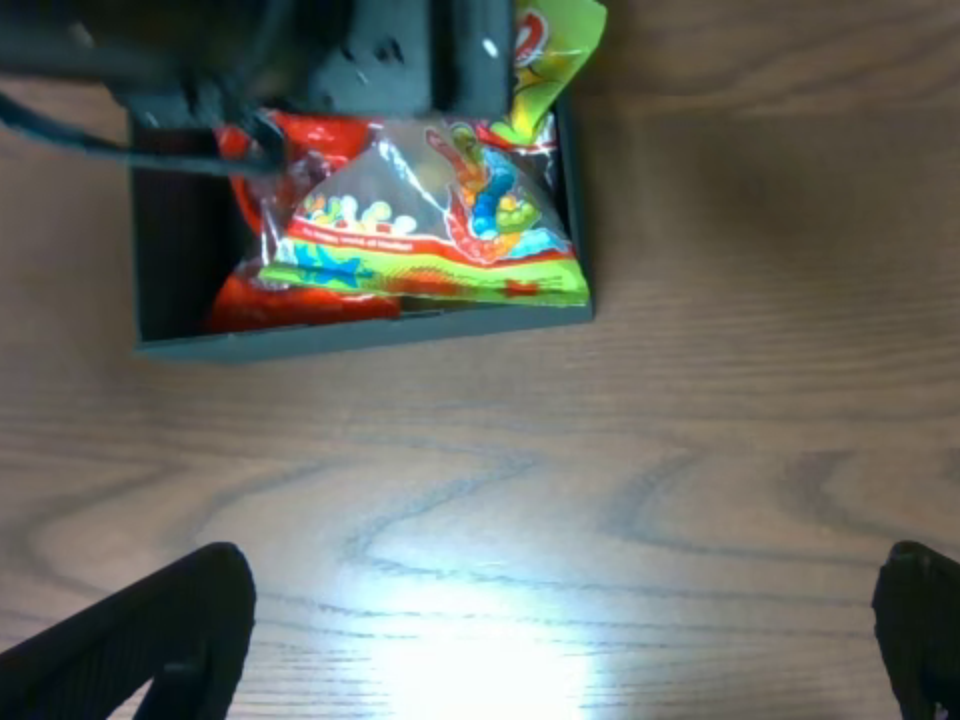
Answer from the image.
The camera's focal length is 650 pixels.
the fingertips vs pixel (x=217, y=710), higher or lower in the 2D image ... higher
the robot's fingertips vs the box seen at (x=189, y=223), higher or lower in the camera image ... lower
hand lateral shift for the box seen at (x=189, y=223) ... left: 7.3 inches
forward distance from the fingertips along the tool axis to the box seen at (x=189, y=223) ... 9.6 inches
